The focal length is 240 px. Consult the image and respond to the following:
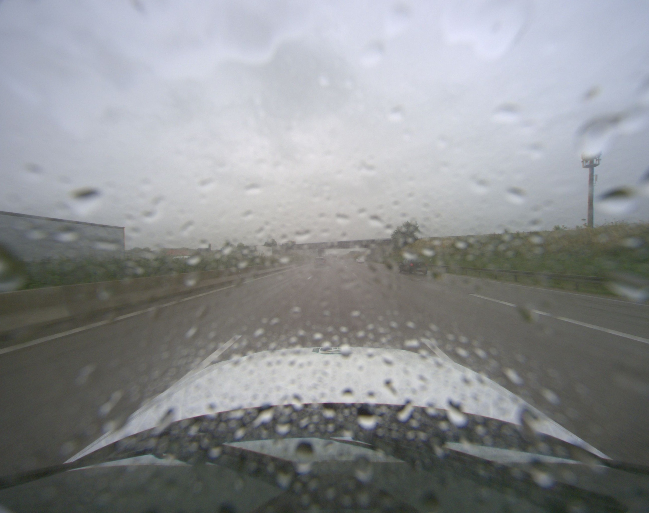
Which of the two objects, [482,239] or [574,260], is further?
[482,239]

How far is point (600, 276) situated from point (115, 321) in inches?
832

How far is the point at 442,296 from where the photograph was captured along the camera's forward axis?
29.8 ft

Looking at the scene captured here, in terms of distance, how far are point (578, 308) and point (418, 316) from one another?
191 inches

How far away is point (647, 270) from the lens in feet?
38.0

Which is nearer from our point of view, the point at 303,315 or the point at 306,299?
the point at 303,315

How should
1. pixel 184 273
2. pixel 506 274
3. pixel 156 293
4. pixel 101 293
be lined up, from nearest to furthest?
pixel 101 293 → pixel 156 293 → pixel 184 273 → pixel 506 274

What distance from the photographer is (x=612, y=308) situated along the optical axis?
6.88 metres

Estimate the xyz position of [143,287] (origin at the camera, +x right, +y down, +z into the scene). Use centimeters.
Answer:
(-657, 114, 860)

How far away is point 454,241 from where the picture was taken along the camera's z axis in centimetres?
3656

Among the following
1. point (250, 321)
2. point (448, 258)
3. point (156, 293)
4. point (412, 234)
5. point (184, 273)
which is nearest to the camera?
point (250, 321)

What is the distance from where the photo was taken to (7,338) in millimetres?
4854

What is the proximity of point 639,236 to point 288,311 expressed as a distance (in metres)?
19.6

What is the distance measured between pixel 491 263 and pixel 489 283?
1200 centimetres

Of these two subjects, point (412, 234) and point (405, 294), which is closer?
point (405, 294)

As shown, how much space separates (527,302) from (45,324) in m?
13.0

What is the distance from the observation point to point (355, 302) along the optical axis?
7943 millimetres

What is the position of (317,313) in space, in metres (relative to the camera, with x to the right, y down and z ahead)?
(-0.29, 1.53, 6.43)

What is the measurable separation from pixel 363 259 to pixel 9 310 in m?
53.9

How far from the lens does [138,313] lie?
6828mm

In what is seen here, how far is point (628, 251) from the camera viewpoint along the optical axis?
44.2ft

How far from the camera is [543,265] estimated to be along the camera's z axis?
1757 centimetres

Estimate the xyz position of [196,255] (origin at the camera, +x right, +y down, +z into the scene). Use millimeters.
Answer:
(-7059, 31, 12980)
